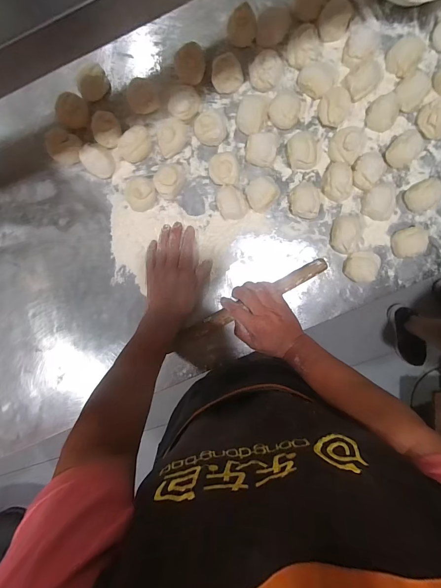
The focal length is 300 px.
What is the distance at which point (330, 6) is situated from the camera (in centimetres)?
47.7

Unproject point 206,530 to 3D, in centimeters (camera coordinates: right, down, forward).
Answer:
(-1.0, 17.8, 22.9)

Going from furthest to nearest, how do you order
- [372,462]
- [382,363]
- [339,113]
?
1. [382,363]
2. [339,113]
3. [372,462]

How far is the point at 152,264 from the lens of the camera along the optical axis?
0.516m

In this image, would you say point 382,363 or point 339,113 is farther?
point 382,363

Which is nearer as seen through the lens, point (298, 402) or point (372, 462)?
point (372, 462)

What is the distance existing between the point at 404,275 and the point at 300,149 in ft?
0.915

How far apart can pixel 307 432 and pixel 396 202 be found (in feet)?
1.391

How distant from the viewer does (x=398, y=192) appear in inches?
20.56

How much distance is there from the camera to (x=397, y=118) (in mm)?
512

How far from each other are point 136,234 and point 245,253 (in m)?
0.194

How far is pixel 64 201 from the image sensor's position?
54.0cm

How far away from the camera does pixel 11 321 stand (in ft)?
1.809

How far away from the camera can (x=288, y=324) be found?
50.6 cm

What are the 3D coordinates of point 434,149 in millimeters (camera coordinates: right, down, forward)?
(364, -245, 518)

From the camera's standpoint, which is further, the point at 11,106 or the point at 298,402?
the point at 11,106

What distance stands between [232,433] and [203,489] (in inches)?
3.43

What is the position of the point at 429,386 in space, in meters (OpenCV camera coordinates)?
(0.874, 0.389, 1.276)

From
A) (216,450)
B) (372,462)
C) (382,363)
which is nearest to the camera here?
(372,462)

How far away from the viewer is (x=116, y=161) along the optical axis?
1.737 feet

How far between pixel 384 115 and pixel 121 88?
17.40 inches

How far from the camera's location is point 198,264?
52.4 centimetres

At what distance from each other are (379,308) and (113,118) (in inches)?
47.19
